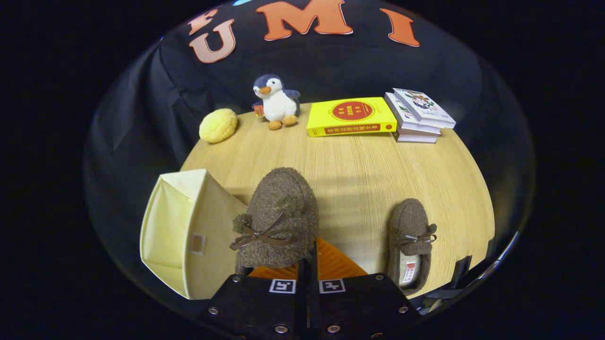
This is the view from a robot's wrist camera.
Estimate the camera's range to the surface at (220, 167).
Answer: It's about 0.455 m away.
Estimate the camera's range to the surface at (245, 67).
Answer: It's about 0.509 m away.
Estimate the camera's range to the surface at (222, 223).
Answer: It's about 0.231 m away.
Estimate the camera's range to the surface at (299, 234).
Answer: It's about 0.113 m away.
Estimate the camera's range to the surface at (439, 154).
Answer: It's about 0.340 m away.
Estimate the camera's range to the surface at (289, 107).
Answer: It's about 0.470 m away.
